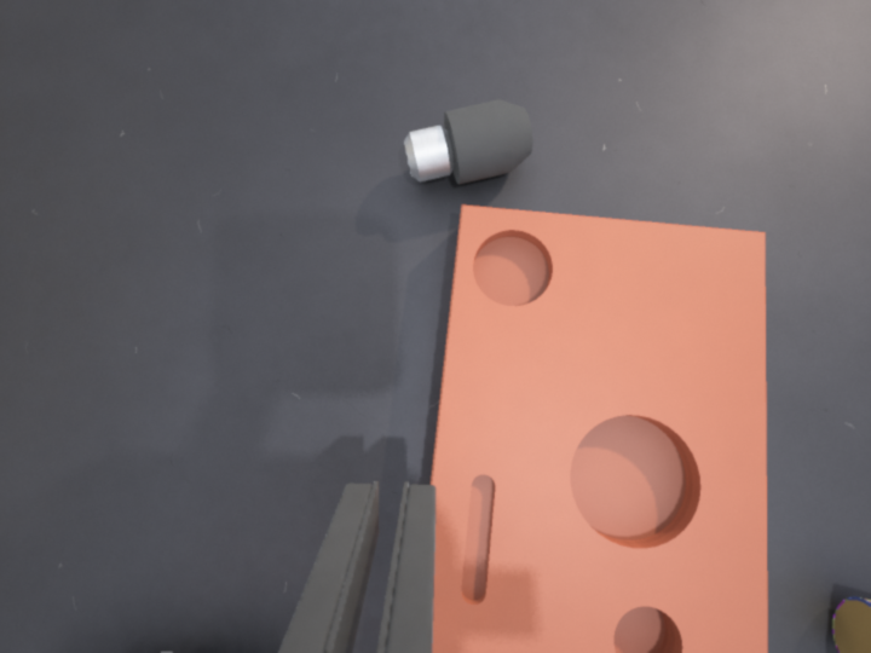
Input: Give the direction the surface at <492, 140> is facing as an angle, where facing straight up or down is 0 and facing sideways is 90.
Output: About 32°.
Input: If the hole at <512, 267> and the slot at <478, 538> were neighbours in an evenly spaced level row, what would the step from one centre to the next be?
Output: About 0.073 m.
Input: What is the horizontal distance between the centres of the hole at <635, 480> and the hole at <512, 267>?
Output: About 0.065 m.
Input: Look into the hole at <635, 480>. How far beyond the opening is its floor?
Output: About 0.008 m.
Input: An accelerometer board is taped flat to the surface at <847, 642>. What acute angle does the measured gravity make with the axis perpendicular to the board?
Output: About 90°.
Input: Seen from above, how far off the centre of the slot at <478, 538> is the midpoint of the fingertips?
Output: About 0.023 m.
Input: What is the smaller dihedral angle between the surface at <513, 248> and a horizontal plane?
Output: About 0°.
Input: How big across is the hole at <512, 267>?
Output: About 0.023 m.
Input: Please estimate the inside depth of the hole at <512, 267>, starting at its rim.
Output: About 0.006 m.
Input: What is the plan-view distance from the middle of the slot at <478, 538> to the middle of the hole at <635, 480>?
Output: About 0.043 m.
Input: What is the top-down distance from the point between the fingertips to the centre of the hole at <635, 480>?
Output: About 0.060 m.
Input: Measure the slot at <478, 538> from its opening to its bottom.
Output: About 0.003 m.
